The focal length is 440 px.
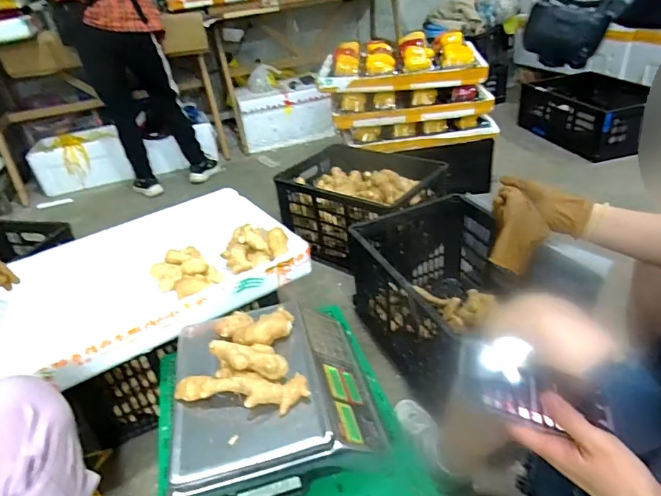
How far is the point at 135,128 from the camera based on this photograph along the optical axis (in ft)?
7.35

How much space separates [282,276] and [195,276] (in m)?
0.18

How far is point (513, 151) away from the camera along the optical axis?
2085 mm

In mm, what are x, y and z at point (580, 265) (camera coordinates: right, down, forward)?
(537, 37, 959)

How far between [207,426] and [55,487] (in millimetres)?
197

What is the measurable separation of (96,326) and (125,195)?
1.62 m

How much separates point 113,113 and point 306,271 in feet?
5.77

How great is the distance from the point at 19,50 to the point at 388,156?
5.579ft

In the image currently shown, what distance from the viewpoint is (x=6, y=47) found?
1.94 metres

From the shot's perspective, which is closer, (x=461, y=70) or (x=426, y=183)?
(x=426, y=183)

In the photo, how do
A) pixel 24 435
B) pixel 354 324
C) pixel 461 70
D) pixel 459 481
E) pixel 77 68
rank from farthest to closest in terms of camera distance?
pixel 77 68
pixel 461 70
pixel 354 324
pixel 459 481
pixel 24 435

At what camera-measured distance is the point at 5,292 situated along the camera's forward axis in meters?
0.91

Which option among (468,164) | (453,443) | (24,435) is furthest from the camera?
(468,164)

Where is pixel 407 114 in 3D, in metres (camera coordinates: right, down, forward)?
(0.292, -0.511, 1.699)

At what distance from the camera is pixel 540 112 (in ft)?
7.86

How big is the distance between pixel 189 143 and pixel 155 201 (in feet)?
1.18

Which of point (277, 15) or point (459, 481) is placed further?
point (277, 15)

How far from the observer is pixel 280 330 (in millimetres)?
769

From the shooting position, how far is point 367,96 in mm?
1734

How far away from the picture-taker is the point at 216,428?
0.64 meters

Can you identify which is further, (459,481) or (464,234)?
(464,234)

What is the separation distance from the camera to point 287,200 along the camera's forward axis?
1575mm

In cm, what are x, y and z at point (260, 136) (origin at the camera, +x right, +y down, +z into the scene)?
(-39.7, -63.8, 253.2)
